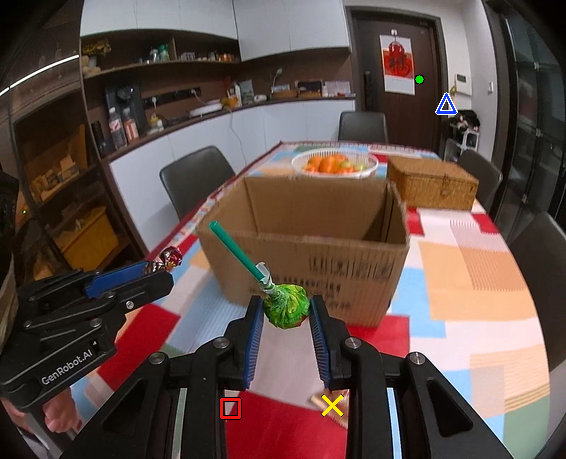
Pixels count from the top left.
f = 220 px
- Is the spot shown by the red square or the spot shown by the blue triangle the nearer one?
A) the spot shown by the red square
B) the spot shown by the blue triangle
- A) the spot shown by the red square
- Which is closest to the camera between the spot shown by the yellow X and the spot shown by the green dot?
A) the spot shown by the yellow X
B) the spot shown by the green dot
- A) the spot shown by the yellow X
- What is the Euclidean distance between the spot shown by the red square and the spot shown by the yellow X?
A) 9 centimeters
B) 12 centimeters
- B) 12 centimeters
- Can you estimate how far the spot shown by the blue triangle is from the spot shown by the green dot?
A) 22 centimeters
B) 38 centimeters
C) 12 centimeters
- B) 38 centimeters
